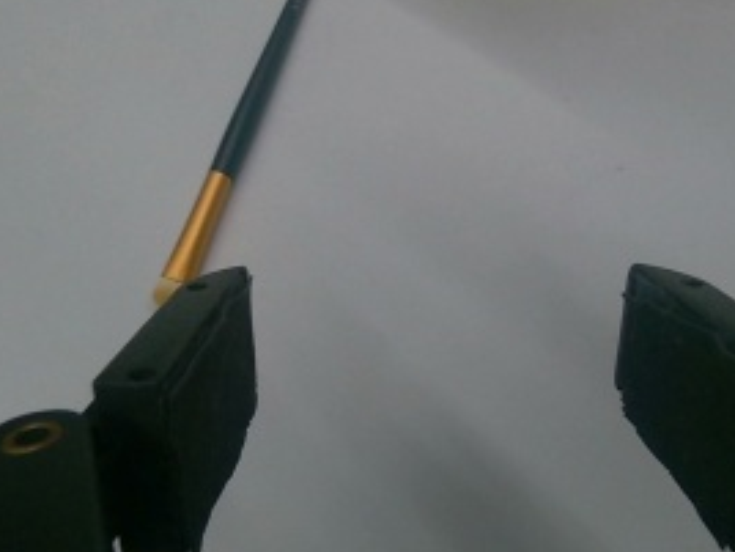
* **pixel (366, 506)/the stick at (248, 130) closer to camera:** pixel (366, 506)
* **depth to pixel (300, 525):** 5.4in
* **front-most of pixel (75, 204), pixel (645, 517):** pixel (645, 517)
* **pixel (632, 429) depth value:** 5.5in
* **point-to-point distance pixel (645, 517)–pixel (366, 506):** 2.5in
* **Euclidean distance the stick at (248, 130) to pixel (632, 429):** 5.4in
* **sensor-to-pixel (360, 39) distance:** 7.9in
